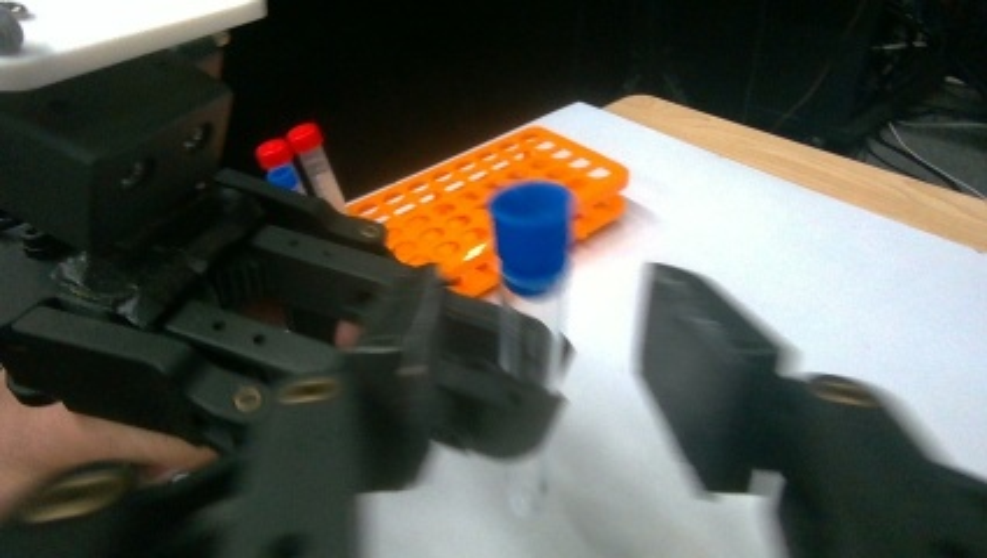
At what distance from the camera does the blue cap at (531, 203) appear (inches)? 3.0 in
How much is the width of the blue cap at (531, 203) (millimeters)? 11 mm
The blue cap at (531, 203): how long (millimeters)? 18 mm
